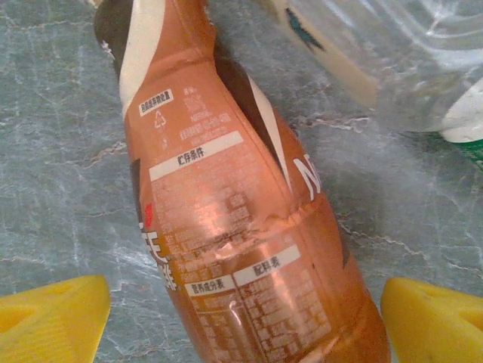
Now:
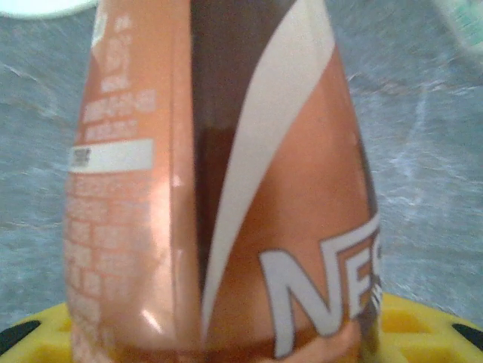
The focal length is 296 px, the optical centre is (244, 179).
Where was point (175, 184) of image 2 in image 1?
moved
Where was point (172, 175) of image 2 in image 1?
moved
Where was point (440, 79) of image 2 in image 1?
[319, 110]
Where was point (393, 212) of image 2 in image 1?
hidden
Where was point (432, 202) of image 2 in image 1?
hidden
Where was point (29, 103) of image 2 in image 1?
out of view
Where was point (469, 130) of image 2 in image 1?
[363, 174]
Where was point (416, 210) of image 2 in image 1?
hidden
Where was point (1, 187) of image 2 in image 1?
out of view
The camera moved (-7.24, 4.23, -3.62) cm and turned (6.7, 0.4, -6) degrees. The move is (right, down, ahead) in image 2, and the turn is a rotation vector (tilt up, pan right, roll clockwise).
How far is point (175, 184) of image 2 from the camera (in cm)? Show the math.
Match in image 1: it moved, so can't triangulate
Depth by eye ≈ 4.6 cm
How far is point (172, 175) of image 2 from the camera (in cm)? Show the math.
Match in image 1: it moved, so can't triangulate
Depth by eye ≈ 4.6 cm
